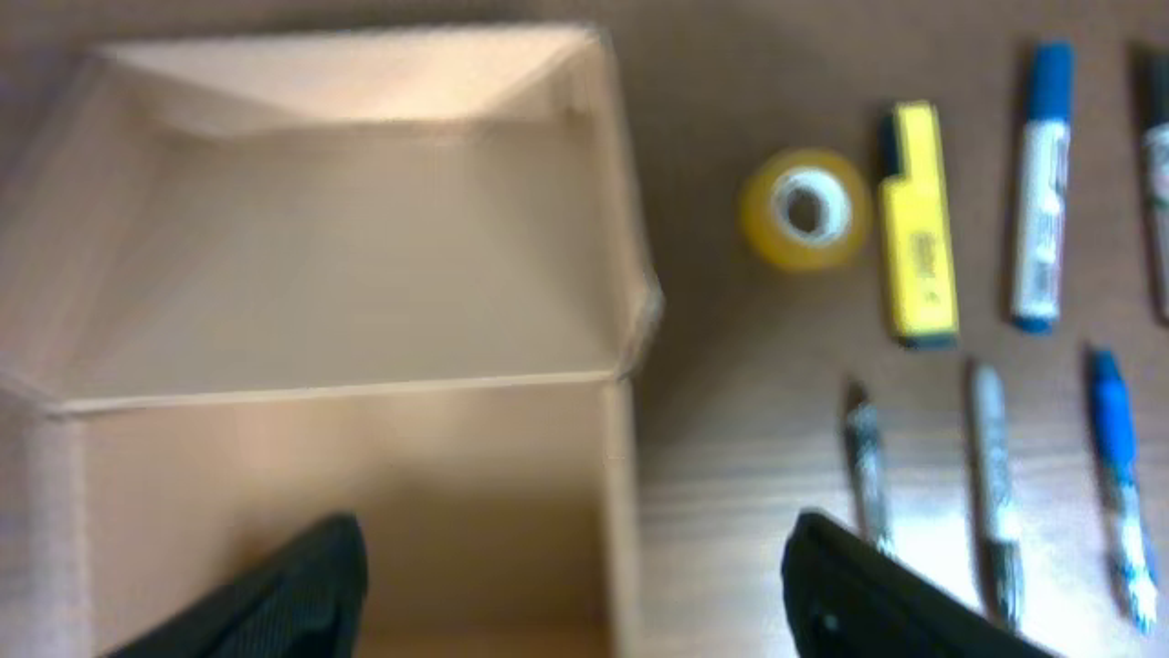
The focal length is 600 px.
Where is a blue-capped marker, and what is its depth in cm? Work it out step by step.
Location: (1049, 110)
Edges: (1034, 333), (1051, 43)
Size in the image = sqrt((1051 - 1034)**2 + (333 - 43)**2) = 290 px
Actual size ~ 14.1 cm
Distance = focal length * actual size / size in the image = 600 * 14.1 / 290 = 29.2 cm
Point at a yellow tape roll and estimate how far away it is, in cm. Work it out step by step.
Location: (806, 211)
Edges: (742, 210), (870, 210)
Size in the image = 870 - 742 = 128 px
Actual size ~ 6.0 cm
Distance = focal length * actual size / size in the image = 600 * 6.0 / 128 = 28.1 cm
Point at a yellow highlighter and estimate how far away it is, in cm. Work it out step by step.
Location: (919, 253)
Edges: (903, 103), (928, 346)
Size in the image = sqrt((928 - 903)**2 + (346 - 103)**2) = 244 px
Actual size ~ 11.8 cm
Distance = focal length * actual size / size in the image = 600 * 11.8 / 244 = 29.0 cm
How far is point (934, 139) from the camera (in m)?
0.281
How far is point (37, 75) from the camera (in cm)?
29.2
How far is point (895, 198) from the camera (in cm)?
28.5
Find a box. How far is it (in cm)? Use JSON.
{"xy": [331, 298], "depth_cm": 21.5}
